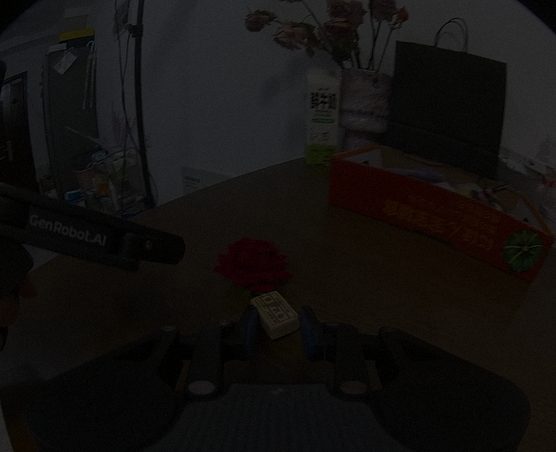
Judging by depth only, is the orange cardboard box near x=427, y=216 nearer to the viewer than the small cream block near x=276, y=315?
no
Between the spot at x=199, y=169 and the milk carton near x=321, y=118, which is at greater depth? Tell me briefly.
The spot at x=199, y=169 is further.
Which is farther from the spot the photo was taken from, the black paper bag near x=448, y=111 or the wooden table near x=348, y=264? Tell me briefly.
The black paper bag lies farther out.
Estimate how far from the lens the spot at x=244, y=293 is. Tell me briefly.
19.8 centimeters, roughly.
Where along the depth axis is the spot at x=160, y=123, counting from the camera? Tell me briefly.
116.4 centimeters, roughly.
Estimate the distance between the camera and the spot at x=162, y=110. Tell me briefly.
Estimated at 110.8 centimeters.
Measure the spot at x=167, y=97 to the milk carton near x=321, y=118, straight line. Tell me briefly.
Around 96.4 centimeters.
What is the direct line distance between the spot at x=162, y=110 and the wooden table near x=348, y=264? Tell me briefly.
Somewhere around 132.6 centimeters.
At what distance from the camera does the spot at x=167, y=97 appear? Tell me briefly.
I'd estimate 104.0 centimeters.
